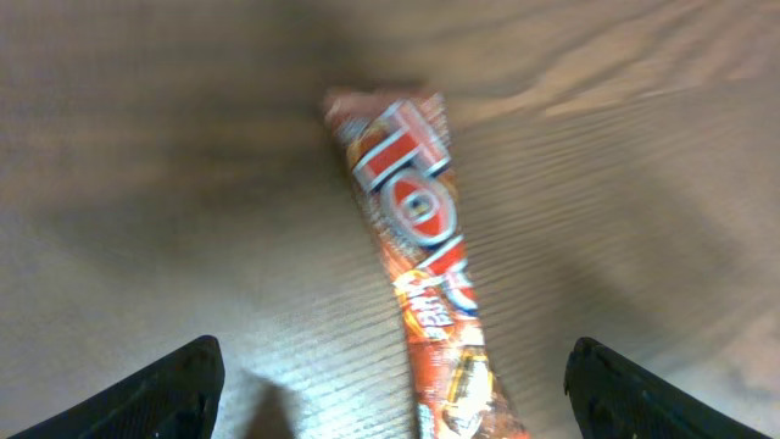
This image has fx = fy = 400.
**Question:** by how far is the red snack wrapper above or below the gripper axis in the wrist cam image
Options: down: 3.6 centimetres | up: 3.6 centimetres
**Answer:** up: 3.6 centimetres

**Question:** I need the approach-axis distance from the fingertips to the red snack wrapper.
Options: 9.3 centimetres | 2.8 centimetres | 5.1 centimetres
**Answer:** 9.3 centimetres

